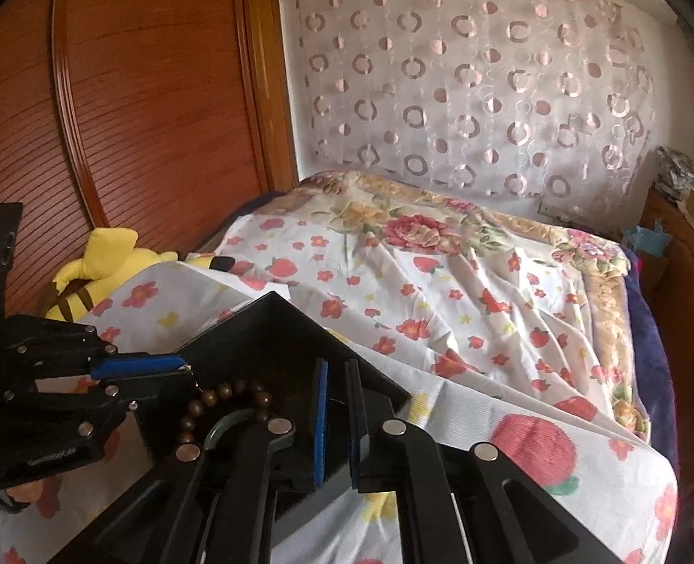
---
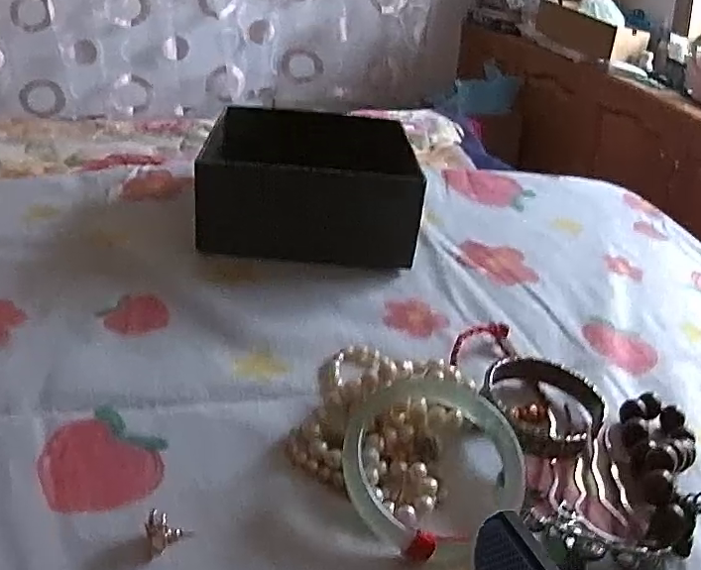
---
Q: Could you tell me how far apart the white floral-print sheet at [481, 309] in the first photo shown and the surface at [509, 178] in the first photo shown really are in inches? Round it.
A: 52 inches
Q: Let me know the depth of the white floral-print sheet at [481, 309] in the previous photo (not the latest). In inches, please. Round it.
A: Maybe 24 inches.
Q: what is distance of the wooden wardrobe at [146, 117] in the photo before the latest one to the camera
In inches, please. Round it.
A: About 24 inches.
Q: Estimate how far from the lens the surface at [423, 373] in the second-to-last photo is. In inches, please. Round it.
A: Roughly 8 inches from the viewpoint.
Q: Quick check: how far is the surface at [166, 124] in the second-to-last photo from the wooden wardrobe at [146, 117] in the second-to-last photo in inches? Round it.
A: Roughly 3 inches in a straight line.
